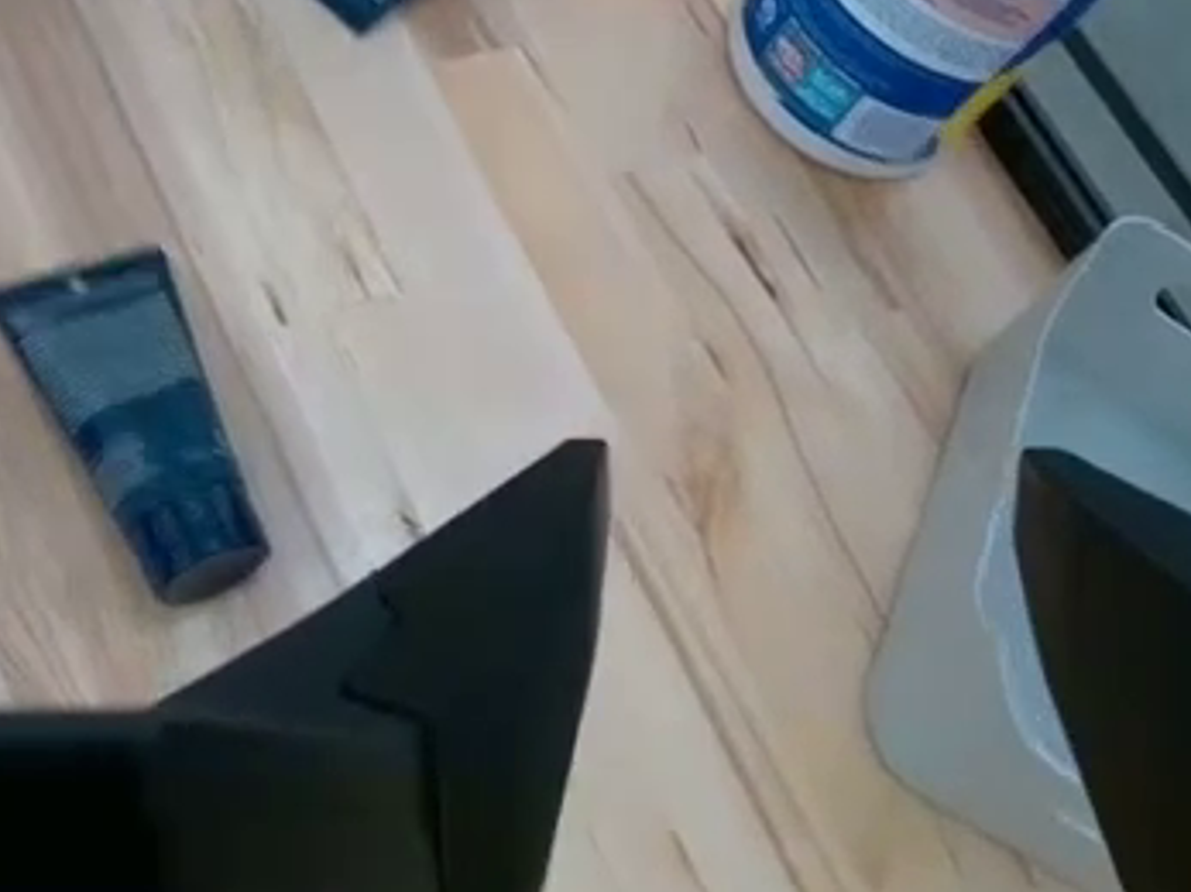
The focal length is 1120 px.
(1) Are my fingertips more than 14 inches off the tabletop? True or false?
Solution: False.
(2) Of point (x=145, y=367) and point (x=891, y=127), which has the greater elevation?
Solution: Point (x=891, y=127).
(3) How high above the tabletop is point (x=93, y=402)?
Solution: 0.7 inches.
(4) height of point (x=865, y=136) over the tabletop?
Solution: 1.1 inches.
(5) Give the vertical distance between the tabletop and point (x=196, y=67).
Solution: 0.0 inches.
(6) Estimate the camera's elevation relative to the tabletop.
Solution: 12.5 inches.
